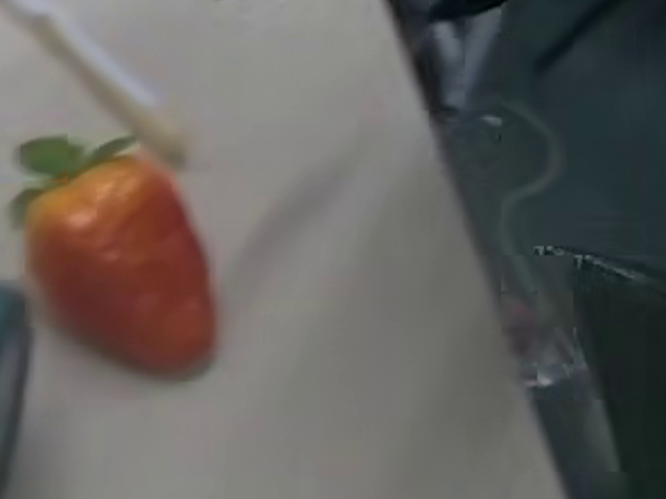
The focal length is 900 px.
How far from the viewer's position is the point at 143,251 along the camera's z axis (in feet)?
0.959

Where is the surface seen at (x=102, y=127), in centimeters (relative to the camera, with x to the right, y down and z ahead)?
(-10.3, -5.4, 38.6)

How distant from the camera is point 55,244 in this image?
0.288 meters

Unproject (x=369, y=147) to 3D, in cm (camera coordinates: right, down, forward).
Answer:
(1.6, -4.7, 41.9)

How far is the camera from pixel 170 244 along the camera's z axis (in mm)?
300

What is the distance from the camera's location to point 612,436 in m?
0.102

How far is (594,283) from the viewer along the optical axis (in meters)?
0.101

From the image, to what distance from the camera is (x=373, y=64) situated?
47.0cm

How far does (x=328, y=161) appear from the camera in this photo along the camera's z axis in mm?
406

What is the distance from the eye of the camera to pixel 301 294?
1.126 feet

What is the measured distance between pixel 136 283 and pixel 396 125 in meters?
0.189

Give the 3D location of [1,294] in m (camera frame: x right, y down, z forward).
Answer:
(-0.084, 0.012, 0.218)

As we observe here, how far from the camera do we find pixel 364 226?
381mm
